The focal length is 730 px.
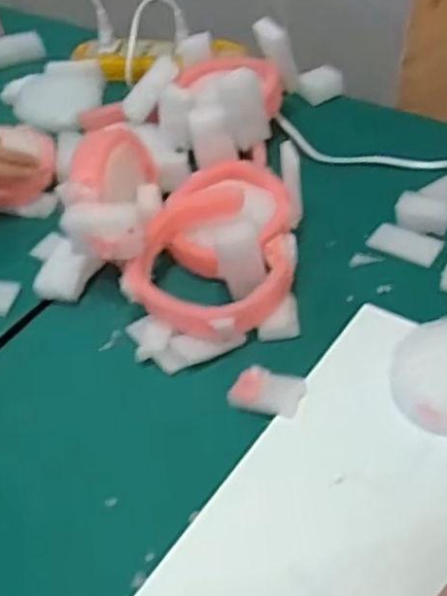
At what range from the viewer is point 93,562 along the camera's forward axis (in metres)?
0.41

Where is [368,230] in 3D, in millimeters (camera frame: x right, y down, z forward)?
(117, -54, 583)

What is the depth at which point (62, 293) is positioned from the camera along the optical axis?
1.830 ft

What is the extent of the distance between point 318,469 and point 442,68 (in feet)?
1.55

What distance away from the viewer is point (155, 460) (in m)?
0.45

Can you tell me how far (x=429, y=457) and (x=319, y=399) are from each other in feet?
0.25

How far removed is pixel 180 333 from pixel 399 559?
21.2 centimetres

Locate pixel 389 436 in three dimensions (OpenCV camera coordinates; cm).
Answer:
(10.1, 8.5, 43.9)

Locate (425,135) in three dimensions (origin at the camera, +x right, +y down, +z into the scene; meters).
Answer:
(0.187, -0.150, 0.668)

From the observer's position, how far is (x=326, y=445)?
17.11 inches

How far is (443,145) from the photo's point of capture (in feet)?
2.14

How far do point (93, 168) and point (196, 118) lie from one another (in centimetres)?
9.4

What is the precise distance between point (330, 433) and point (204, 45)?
0.41 metres

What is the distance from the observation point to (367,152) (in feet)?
2.18

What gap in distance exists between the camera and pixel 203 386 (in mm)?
492

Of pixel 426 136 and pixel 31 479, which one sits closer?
pixel 31 479

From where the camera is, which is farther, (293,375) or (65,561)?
(293,375)

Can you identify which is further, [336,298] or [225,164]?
[225,164]

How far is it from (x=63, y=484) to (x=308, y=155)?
369 mm

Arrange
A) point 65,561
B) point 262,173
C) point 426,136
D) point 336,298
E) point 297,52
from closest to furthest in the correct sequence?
1. point 65,561
2. point 336,298
3. point 262,173
4. point 426,136
5. point 297,52

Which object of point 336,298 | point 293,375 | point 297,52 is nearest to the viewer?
point 293,375

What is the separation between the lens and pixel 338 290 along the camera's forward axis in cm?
54.3

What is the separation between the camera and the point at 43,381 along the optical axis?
0.51 meters
